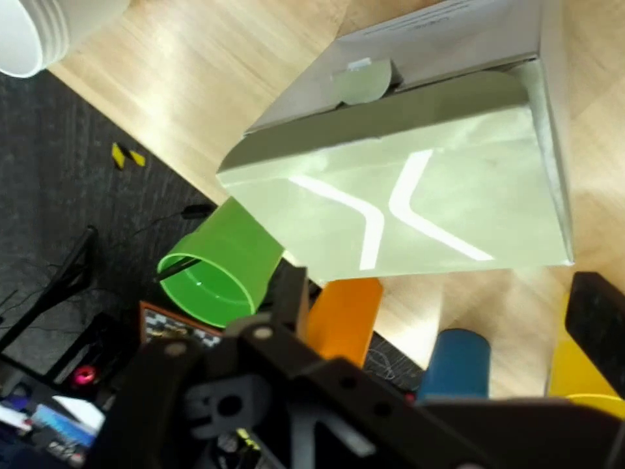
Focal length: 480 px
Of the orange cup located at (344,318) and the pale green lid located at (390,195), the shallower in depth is the pale green lid.
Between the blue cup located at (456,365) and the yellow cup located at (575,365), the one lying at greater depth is the blue cup.
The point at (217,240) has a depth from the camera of 38.8 centimetres.
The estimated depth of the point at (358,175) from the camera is 21.7 centimetres.
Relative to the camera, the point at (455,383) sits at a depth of 48.8 centimetres.
